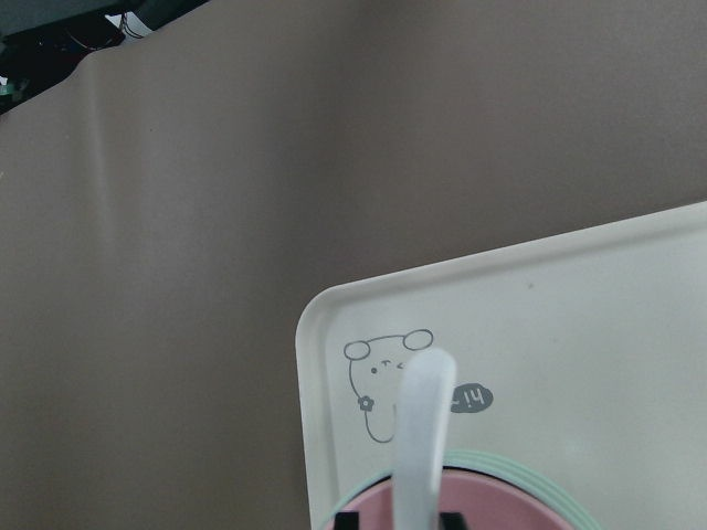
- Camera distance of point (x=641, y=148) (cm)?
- In camera coordinates, point (x=641, y=148) has a depth of 28.5 centimetres.
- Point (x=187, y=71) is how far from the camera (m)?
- The estimated depth of point (x=187, y=71) from the camera is 0.464 metres.
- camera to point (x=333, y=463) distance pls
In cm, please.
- Point (x=333, y=463) is at a depth of 32.4 centimetres.
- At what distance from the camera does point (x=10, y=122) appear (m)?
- From the lens, point (x=10, y=122) is about 0.577 metres away.
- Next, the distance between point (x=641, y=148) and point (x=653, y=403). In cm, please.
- distance from point (x=641, y=148) to point (x=653, y=403) is roughly 13.9 centimetres
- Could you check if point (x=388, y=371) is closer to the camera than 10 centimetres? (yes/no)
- no
